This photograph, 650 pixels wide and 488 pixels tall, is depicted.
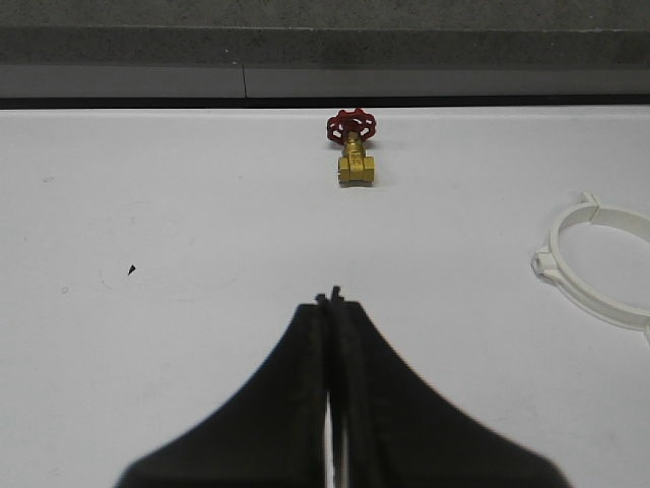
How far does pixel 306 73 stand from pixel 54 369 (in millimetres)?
372

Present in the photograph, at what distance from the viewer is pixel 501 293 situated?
0.410 m

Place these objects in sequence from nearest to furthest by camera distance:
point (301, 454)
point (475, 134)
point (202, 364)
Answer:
point (301, 454), point (202, 364), point (475, 134)

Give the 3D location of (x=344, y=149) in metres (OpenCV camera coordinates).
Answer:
(0.019, -0.071, 0.498)

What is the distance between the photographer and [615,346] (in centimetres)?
37.9

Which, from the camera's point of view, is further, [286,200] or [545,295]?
[286,200]

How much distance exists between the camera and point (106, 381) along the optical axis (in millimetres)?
350

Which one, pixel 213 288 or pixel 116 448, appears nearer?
pixel 116 448

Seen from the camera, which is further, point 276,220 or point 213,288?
point 276,220

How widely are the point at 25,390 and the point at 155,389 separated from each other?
0.088 m

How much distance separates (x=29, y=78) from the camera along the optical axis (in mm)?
540

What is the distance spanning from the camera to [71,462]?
313 mm

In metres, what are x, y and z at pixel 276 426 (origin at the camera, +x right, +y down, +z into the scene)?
(-0.007, 0.028, 0.068)

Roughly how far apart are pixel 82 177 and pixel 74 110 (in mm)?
118

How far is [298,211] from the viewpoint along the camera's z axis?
0.468 meters

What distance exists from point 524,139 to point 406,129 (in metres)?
0.129

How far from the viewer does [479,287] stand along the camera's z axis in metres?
0.415

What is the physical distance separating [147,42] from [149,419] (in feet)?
1.193

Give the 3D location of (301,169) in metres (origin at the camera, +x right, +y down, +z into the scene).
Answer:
(-0.025, -0.053, 0.509)

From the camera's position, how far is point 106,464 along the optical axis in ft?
1.026

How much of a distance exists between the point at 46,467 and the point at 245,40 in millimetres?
403

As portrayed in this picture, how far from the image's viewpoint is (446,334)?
382mm

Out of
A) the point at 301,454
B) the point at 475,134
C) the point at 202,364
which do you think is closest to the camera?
the point at 301,454
